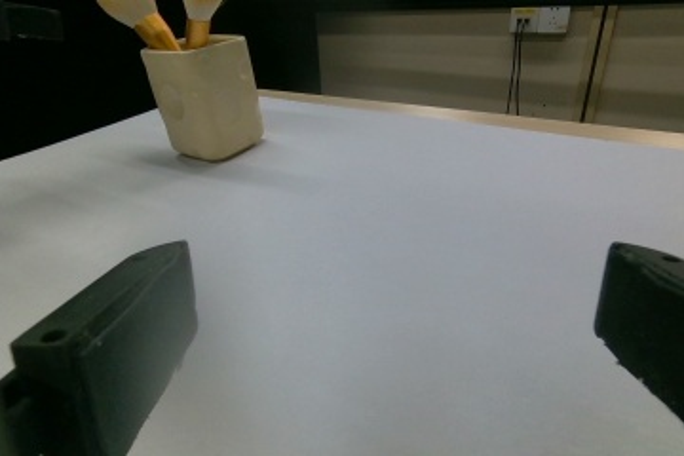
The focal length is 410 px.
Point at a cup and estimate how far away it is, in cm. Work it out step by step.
Pixel: (202, 78)
Edges: (194, 50), (218, 158)
Apparent size = sqrt((218 - 194)^2 + (158 - 50)^2) = 111 px
Real size ≈ 10.1 cm
Distance from the camera = focal length * real size / apparent size = 410 * 10.1 / 111 = 37.3 cm
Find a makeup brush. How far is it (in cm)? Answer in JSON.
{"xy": [151, 23], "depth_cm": 38.1}
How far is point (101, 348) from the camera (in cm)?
6.0
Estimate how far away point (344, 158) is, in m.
0.40
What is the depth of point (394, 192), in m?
0.33
